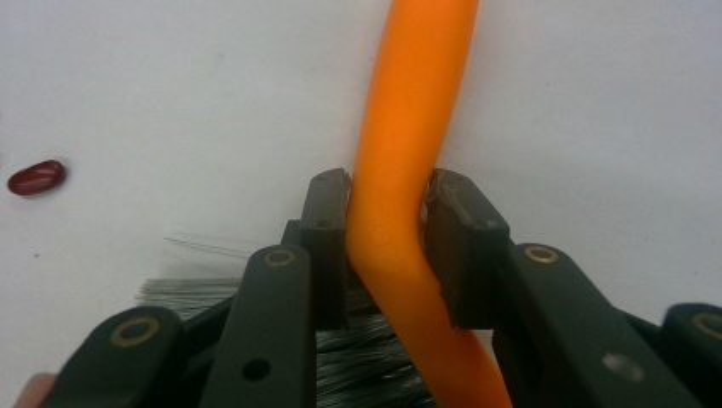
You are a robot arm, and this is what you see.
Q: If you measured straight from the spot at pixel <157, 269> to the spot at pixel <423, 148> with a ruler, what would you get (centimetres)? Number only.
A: 8.4
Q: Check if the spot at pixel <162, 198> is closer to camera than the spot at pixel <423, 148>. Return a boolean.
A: False
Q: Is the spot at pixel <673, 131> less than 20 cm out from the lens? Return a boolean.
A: True
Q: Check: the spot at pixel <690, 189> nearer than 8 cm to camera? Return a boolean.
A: False
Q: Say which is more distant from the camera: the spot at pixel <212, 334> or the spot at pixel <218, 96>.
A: spot at pixel <218, 96>
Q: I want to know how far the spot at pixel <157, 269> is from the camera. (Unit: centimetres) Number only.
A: 10.9
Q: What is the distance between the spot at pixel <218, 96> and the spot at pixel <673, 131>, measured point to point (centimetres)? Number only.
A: 14.2
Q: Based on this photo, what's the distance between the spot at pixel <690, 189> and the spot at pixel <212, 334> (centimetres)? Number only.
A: 13.3
